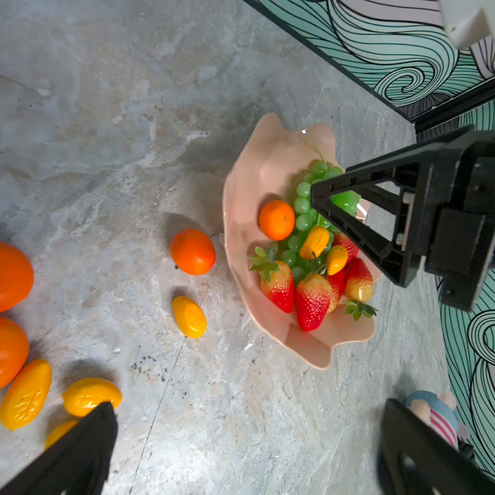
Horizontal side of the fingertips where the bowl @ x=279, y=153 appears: right
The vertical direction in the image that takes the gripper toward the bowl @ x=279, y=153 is up.
